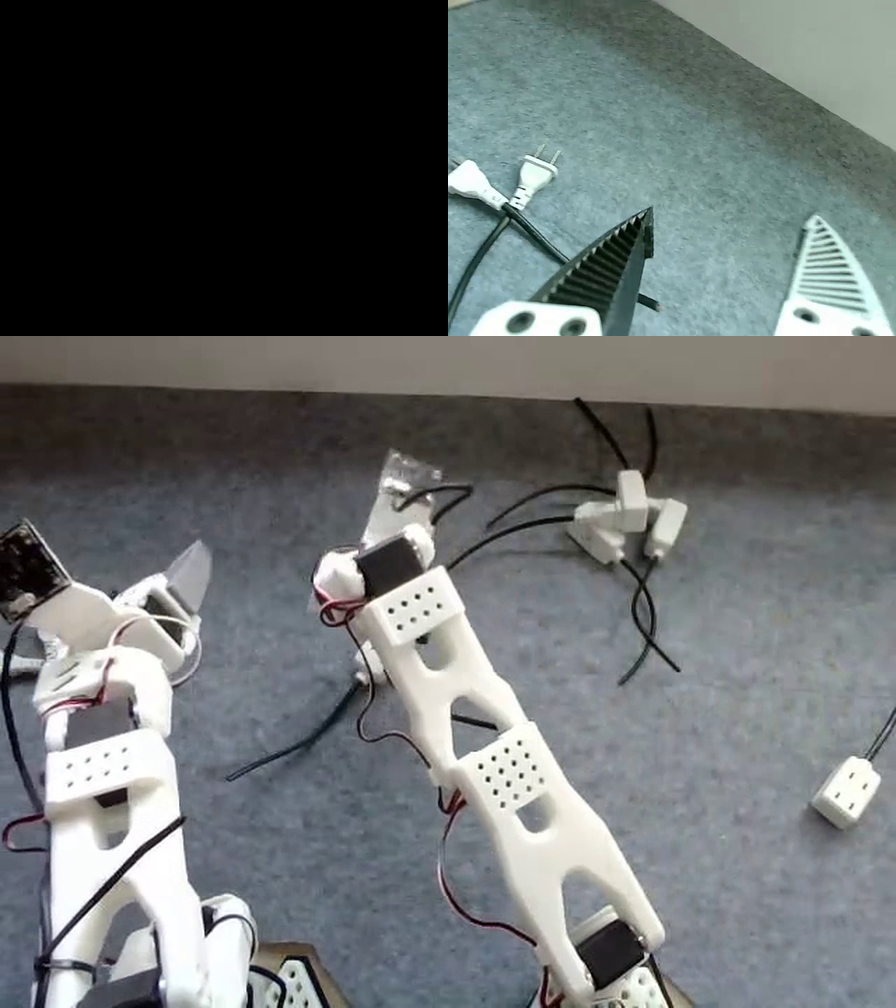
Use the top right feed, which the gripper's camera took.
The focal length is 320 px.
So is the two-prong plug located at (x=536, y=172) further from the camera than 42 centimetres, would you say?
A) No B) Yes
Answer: A) No
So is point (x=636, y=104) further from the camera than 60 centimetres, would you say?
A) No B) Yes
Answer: A) No
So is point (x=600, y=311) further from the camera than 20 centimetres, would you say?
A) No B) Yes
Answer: A) No
